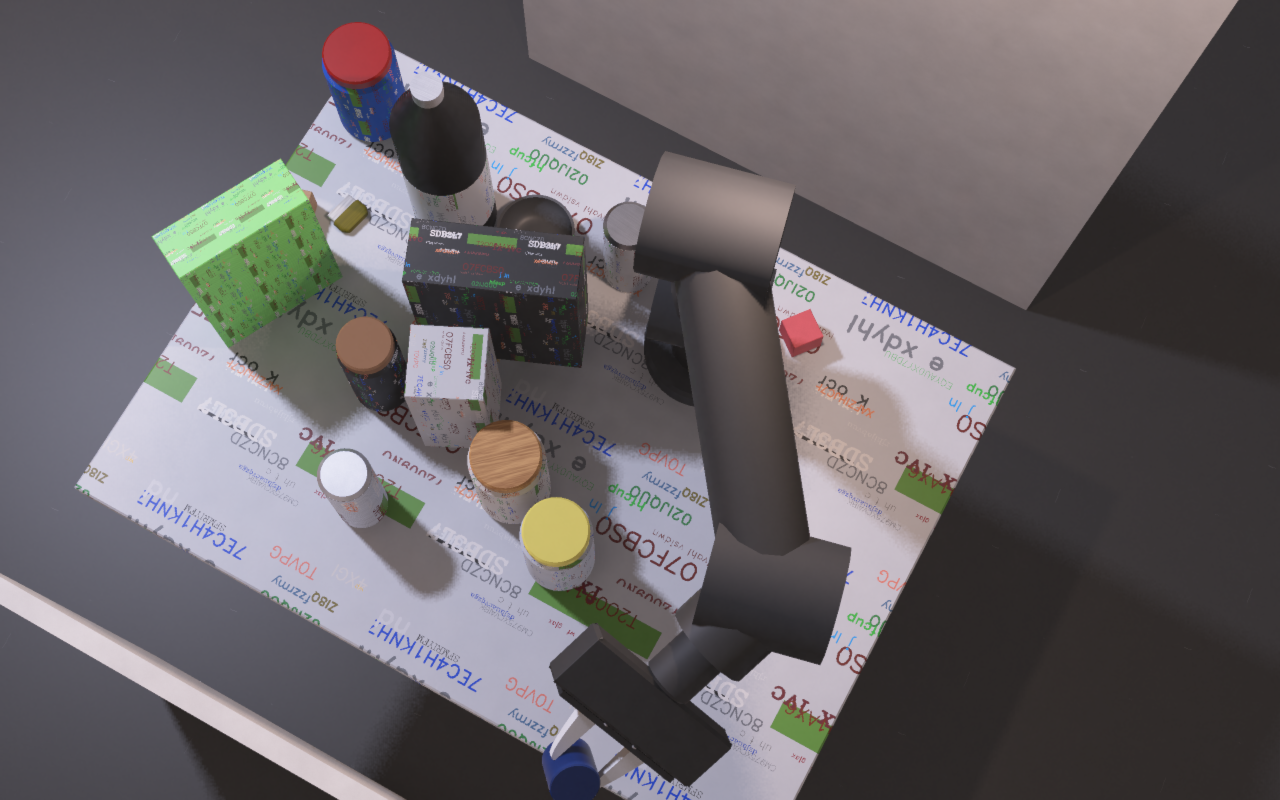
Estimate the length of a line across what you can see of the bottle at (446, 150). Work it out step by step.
Actual size ≈ 8.5 cm
Endpoints: (398, 160), (484, 144)
Apparent size = sqrt((484 - 398)^2 + (160 - 144)^2) = 87 px
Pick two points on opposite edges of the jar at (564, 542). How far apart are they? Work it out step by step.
Actual size ≈ 6.9 cm
Endpoints: (522, 548), (593, 539)
Apparent size = sqrt((593 - 522)^2 + (548 - 539)^2) = 72 px
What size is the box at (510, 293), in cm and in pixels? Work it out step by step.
Actual size ≈ 17.9 cm
Endpoints: (402, 282), (587, 302)
Apparent size = sqrt((587 - 402)^2 + (302 - 282)^2) = 186 px
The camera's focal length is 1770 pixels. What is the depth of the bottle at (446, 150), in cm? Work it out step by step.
Depth = focal length * actual size / apparent size = 1770 * 8.5 / 87 = 172.9 cm
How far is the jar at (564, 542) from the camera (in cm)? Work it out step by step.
Depth = focal length * actual size / apparent size = 1770 * 6.9 / 72 = 169.6 cm
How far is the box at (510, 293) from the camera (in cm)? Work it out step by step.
Depth = focal length * actual size / apparent size = 1770 * 17.9 / 186 = 170.3 cm
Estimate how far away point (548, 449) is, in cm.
184.9
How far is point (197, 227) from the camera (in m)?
1.680
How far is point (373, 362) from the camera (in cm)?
172.0
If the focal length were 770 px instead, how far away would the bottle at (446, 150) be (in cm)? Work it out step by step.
Depth = focal length * actual size / apparent size = 770 * 8.5 / 87 = 75.2 cm
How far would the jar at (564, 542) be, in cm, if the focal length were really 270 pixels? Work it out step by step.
Depth = focal length * actual size / apparent size = 270 * 6.9 / 72 = 25.9 cm
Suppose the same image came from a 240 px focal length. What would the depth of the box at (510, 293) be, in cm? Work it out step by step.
Depth = focal length * actual size / apparent size = 240 * 17.9 / 186 = 23.1 cm
